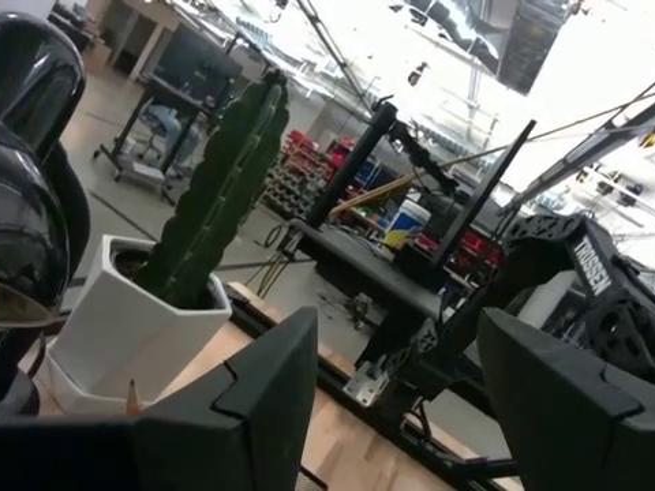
**is the camera less than 90 cm away from point (103,343)
A: No
B: Yes**
B

**is the camera less than 100 cm away from point (350,385)
A: Yes
B: No**
A

**is the camera less than 20 cm away from point (199,329)
A: No
B: Yes**
A

**is the camera less than 30 cm away from point (3,261)
A: Yes
B: No**
A

**is the camera less than 22 cm away from point (176,265)
A: Yes
B: No**
B

